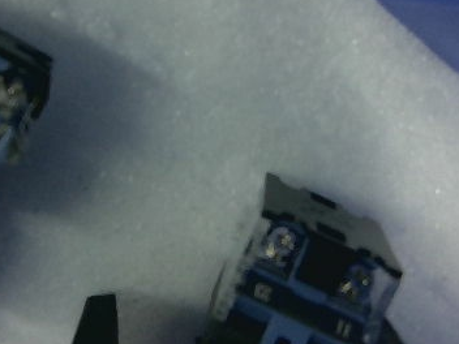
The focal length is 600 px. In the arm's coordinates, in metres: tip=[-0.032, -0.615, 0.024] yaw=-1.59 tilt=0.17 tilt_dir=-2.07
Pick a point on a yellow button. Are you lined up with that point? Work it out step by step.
Yellow button: pixel (300, 317)
Where the gripper would land: (225, 327)
Error right in the picture ≈ 0.009 m
Error up in the picture ≈ 0.022 m
Picture right, in the arm's axes = (cos(yaw), sin(yaw)) = (cos(-1.59), sin(-1.59)) = (-0.019, -1.000)
Picture up, in the arm's axes = (-sin(yaw), cos(yaw)) = (1.000, -0.019)
Move = error right × picture right + error up × picture up = 0.009 × (-0.019, -1.000) + 0.022 × (1.000, -0.019) = (0.022, -0.009) m
Target = tip + move = (-0.032, -0.615) + (0.022, -0.009) = (-0.010, -0.624) m
Distance to move = √(0.022² + (-0.009)²) = 0.024 m
Lined up (within 0.02 m)? 0.024 ≥ 0.02, so no
